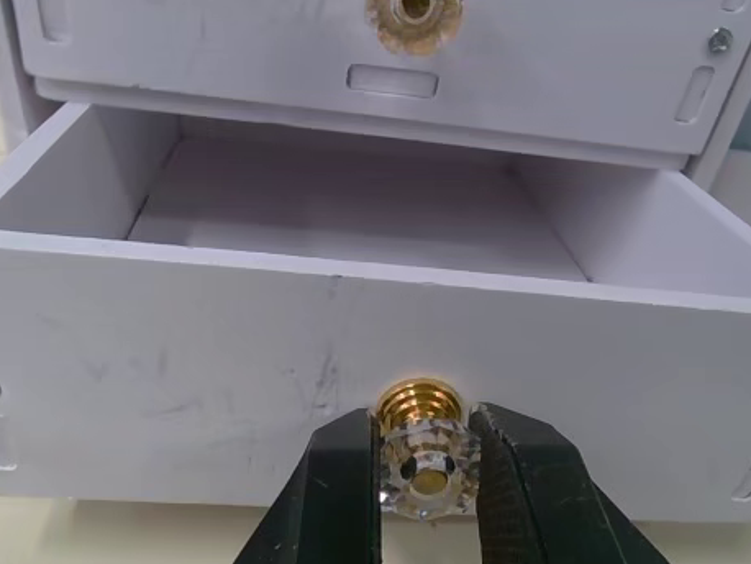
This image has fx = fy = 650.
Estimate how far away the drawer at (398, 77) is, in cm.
13.9
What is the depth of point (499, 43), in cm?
13.3
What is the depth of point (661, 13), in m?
0.132
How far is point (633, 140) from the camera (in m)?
0.146
